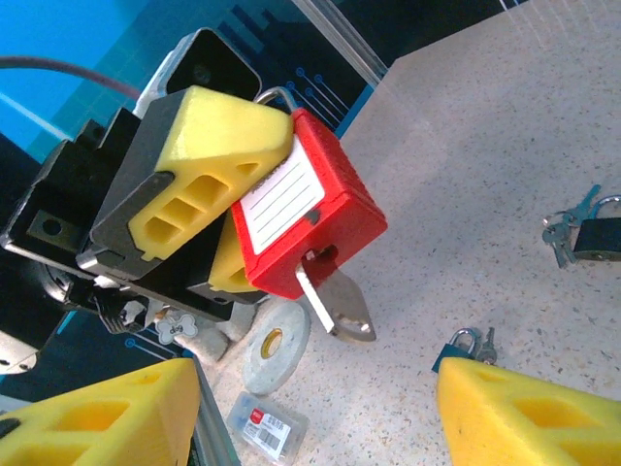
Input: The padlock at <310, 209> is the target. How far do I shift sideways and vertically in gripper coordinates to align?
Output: The in-plane displacement from the gripper axis to the padlock at <310, 209> amounts to 0.2 centimetres to the left and 3.5 centimetres up.
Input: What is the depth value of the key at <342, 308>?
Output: About 9.3 centimetres.
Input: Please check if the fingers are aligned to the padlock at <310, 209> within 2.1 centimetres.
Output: no
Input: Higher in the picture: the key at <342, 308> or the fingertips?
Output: The key at <342, 308> is higher in the picture.
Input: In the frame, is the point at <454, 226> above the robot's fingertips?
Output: Yes.
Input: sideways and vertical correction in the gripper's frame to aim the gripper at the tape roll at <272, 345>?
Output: The gripper should go 5.5 centimetres to the left and 27.6 centimetres down.
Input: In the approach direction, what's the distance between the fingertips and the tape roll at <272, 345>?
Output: 31.6 centimetres forward.
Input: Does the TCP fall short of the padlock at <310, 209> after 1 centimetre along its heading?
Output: yes
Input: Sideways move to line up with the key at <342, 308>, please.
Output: 0.6 centimetres to the right, approximately.
